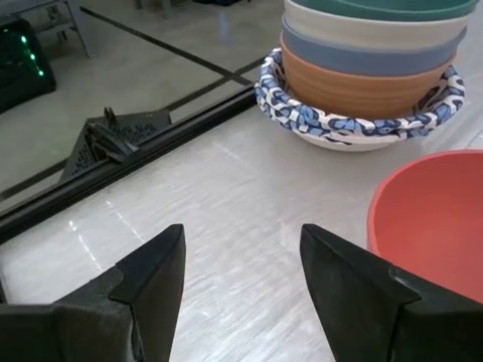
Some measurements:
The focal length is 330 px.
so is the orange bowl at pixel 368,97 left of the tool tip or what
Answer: No.
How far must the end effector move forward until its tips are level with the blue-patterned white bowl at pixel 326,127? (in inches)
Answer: About 6.5 in.
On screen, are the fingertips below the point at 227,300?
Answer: No.
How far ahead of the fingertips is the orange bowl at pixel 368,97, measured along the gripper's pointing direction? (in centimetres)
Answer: About 17.4 cm.
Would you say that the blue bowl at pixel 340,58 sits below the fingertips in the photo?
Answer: No.
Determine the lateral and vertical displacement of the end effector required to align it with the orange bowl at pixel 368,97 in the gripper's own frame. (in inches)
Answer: Right by 4.6 in; up by 1.2 in.
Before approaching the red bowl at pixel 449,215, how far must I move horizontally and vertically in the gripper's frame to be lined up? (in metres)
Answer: Right by 0.157 m; down by 0.045 m.
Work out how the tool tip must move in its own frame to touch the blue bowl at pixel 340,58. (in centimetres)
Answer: Right by 8.9 cm; up by 5.9 cm; forward by 17.2 cm.
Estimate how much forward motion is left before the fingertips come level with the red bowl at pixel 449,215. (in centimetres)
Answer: About 11.0 cm.
